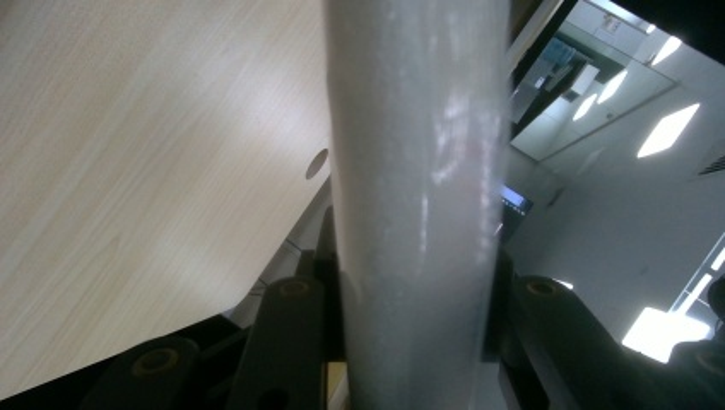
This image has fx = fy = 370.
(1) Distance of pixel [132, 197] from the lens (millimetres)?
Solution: 242 millimetres
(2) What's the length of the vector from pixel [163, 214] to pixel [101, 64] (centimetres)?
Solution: 14.2 centimetres
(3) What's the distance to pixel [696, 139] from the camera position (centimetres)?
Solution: 311.2 centimetres
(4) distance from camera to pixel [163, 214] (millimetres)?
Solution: 286 millimetres
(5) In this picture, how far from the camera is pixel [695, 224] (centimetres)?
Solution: 278.4 centimetres
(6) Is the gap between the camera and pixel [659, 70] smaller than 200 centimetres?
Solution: no
